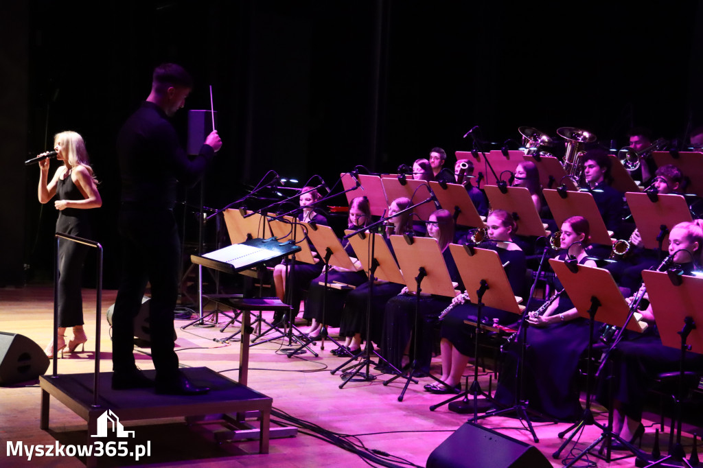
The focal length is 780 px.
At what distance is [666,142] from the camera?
7465 millimetres

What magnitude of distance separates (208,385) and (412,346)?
216 cm

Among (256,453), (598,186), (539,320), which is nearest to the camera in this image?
(256,453)

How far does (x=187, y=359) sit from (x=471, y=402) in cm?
214

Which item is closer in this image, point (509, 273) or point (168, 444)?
point (168, 444)

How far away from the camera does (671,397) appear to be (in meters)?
4.20

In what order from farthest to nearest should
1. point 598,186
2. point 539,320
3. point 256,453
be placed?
1. point 598,186
2. point 539,320
3. point 256,453

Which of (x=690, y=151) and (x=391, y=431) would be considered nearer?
(x=391, y=431)

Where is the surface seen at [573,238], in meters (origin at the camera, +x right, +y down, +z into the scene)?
(1.38, 0.03, 4.87)

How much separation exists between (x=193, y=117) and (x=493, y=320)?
3665 mm

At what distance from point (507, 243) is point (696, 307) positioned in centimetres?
188

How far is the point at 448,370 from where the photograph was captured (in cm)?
534

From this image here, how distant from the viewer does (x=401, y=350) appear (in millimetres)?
5656

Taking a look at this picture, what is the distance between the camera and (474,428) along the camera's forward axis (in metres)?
3.28

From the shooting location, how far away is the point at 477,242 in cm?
559

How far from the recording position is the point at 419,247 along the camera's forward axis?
16.4 feet

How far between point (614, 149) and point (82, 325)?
517 centimetres

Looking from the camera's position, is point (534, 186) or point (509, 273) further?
point (534, 186)

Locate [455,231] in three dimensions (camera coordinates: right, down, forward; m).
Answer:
(0.87, -0.02, 6.54)

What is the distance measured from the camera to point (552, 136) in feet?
28.6

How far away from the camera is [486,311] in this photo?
17.1 ft

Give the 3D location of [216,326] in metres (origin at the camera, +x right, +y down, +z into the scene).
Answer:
(-1.25, 0.86, 7.22)

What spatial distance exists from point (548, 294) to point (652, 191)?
0.98 meters
